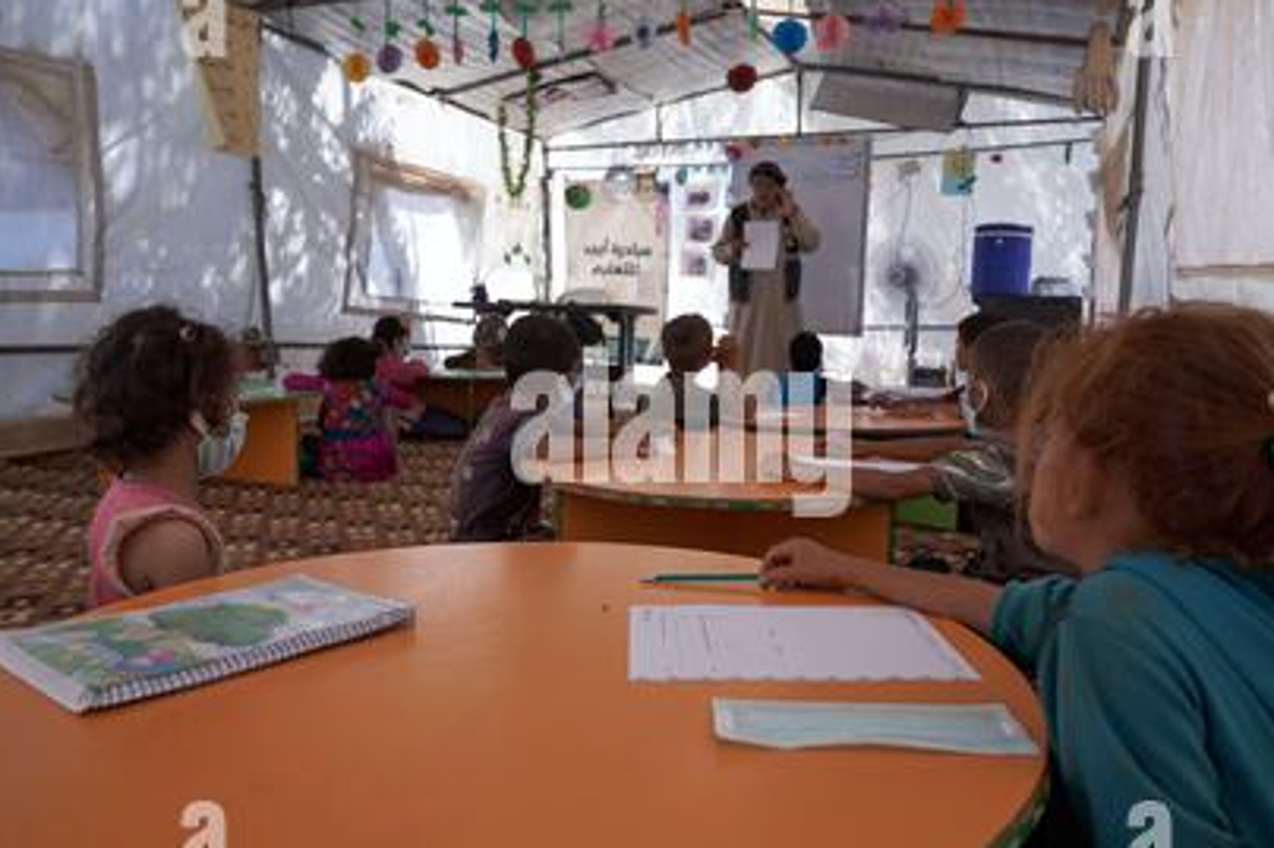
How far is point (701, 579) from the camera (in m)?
1.199
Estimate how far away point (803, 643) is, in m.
0.948
